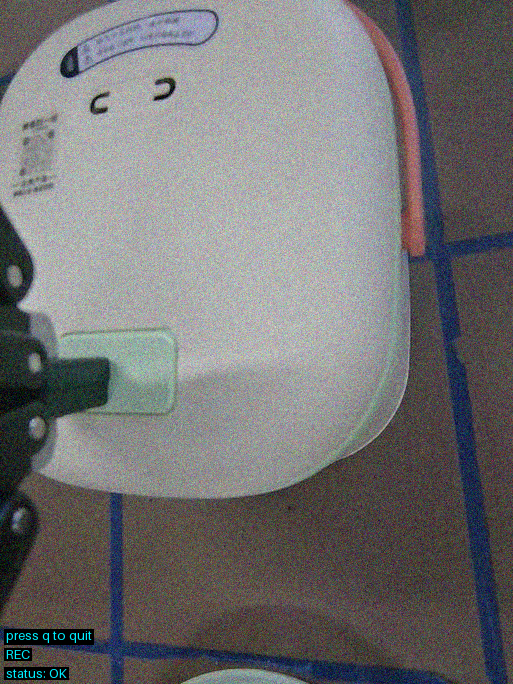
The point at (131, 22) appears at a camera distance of 177 millimetres.
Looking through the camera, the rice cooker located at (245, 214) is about 149 millimetres away.
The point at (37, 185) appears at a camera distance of 178 millimetres.
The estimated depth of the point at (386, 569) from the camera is 287 millimetres.
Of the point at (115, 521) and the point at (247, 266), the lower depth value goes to the point at (247, 266).
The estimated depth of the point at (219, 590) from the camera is 320 millimetres.
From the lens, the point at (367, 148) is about 150 millimetres away.
